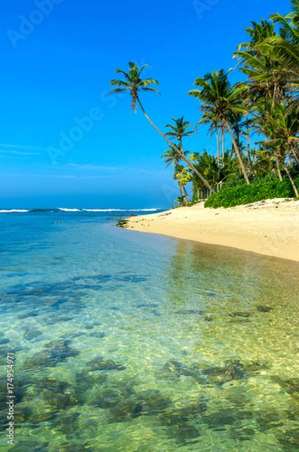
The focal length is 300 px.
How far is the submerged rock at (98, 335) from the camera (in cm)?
544.1
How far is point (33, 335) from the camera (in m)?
5.430
